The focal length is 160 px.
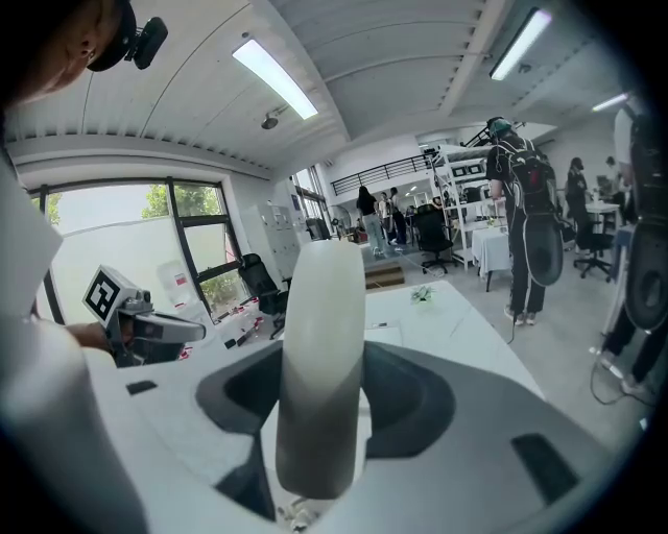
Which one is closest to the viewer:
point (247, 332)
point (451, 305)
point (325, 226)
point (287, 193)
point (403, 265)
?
point (451, 305)

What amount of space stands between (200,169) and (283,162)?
1826 millimetres

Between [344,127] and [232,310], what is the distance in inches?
133.84

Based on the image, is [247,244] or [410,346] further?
[247,244]

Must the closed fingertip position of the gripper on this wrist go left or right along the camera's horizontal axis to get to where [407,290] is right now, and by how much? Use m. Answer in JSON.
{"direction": "right", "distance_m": 0.363}

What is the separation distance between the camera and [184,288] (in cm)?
127.8

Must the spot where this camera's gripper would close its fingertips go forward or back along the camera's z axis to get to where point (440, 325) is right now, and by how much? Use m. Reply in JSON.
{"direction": "forward", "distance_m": 0.275}

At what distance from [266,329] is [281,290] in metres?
0.648

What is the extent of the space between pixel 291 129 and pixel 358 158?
3587 millimetres

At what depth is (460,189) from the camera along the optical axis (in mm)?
1956

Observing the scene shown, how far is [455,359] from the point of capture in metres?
0.267

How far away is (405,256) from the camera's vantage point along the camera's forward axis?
3.065m

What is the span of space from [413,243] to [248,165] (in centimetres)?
420.1

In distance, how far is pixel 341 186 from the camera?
5.190 metres

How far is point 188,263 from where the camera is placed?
67.95 inches

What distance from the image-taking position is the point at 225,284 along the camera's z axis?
2.408 meters

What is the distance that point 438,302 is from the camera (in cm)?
48.0

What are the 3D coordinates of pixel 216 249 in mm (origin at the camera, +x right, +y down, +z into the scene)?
(-1829, -310, 2305)

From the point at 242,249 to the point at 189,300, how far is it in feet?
4.847

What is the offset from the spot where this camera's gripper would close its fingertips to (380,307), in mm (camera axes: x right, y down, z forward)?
(221, 102, 496)

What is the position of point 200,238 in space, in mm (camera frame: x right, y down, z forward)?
(-1947, -467, 2044)

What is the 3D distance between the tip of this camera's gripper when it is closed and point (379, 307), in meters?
0.554

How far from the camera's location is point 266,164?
291.6 cm

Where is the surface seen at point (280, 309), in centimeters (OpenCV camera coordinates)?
(-56.2, 49.3, 182.9)

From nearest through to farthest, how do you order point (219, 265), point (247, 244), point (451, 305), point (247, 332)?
1. point (451, 305)
2. point (247, 332)
3. point (219, 265)
4. point (247, 244)

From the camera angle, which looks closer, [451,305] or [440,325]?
[440,325]

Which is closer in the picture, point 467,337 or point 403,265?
point 467,337
